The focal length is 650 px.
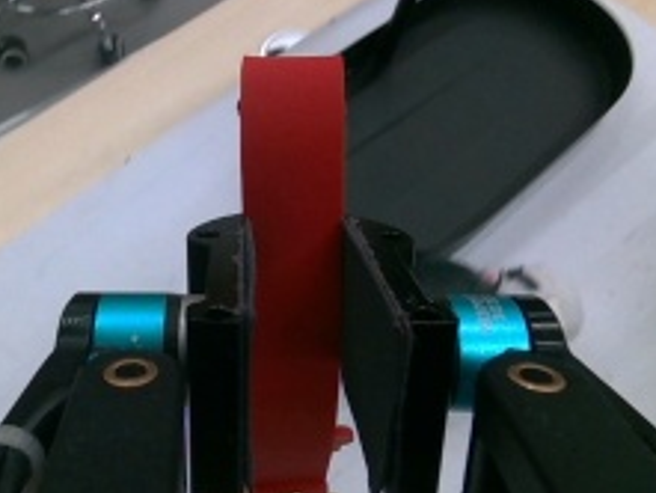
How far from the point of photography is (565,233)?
45.8cm

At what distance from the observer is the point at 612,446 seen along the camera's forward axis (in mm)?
64

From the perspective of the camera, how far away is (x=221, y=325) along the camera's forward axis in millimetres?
77

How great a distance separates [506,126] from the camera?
49.1 cm

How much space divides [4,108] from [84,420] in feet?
4.22

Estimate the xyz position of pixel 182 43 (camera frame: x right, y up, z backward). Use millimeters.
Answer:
(-118, 164, -507)

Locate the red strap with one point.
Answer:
[292,138]

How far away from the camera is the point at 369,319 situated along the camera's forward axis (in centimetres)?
9.3

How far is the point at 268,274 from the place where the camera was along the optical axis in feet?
0.38

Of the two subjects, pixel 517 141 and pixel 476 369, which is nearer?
pixel 476 369

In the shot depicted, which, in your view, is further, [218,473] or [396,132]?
[396,132]

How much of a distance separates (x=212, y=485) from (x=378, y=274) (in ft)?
0.12

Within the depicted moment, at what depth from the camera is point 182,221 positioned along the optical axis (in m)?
0.42

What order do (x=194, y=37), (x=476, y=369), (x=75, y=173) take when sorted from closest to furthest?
(x=476, y=369) < (x=75, y=173) < (x=194, y=37)

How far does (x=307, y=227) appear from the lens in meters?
0.11

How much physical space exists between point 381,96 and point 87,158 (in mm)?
220

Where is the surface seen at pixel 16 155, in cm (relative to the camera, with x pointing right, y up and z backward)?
(-22.5, 6.5, -43.7)
